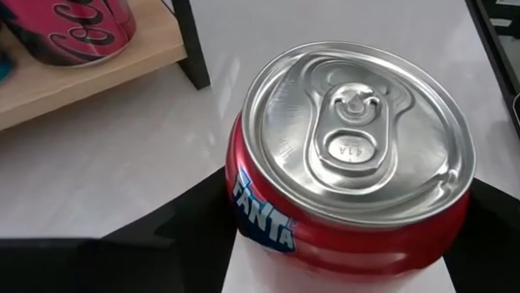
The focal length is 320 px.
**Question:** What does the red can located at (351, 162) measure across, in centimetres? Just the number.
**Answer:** 5.6

